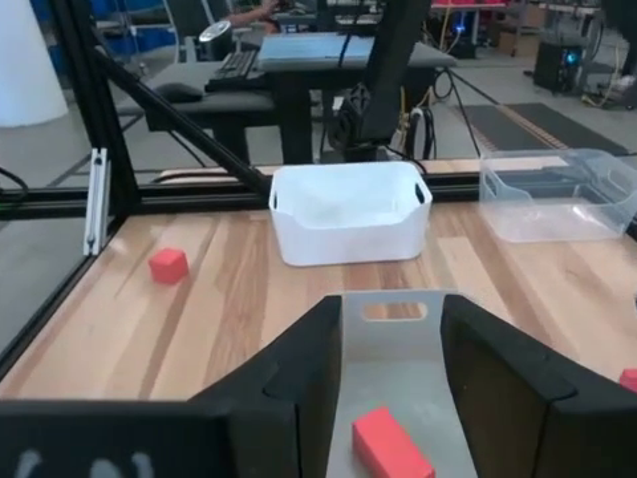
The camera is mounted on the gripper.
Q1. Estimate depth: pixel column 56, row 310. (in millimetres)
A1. Somewhere near 493 mm.

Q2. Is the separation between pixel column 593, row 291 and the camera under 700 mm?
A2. yep

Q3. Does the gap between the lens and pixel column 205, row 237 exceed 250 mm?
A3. yep

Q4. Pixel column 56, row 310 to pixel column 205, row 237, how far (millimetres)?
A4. Around 194 mm.

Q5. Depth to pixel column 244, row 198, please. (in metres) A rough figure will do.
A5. Looks like 0.67 m.

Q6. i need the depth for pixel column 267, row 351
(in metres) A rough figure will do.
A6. It's 0.08 m away.

